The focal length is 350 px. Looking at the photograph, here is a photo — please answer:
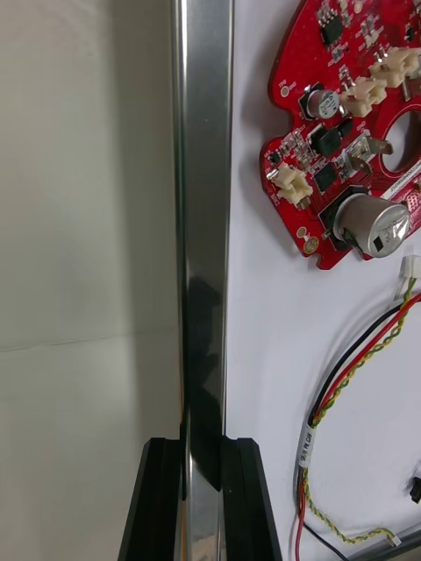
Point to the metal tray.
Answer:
[203, 175]

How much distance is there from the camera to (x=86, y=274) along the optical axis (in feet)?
0.36

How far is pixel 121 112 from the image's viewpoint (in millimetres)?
96

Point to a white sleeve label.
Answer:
[307, 443]

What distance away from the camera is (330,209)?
0.12 meters

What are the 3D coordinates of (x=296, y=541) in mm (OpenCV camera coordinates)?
(58, 161, 210)

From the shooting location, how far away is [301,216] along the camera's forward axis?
4.67 inches

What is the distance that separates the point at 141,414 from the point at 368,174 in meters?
0.12

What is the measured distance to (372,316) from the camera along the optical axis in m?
0.15

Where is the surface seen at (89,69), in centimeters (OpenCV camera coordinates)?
(-3.0, -5.5, 9.0)

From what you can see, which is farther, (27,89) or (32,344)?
(32,344)

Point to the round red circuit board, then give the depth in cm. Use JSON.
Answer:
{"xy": [352, 134], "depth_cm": 11.3}

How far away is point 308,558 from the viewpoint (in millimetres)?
227

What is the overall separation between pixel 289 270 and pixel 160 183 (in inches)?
2.36

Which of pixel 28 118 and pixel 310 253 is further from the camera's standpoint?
pixel 310 253

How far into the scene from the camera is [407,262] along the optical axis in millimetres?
149

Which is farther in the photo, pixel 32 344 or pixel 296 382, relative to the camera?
pixel 296 382

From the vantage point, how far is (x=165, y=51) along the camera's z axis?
0.09 meters

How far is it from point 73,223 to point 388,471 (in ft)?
0.76

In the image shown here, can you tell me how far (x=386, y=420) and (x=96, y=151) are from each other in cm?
19.7
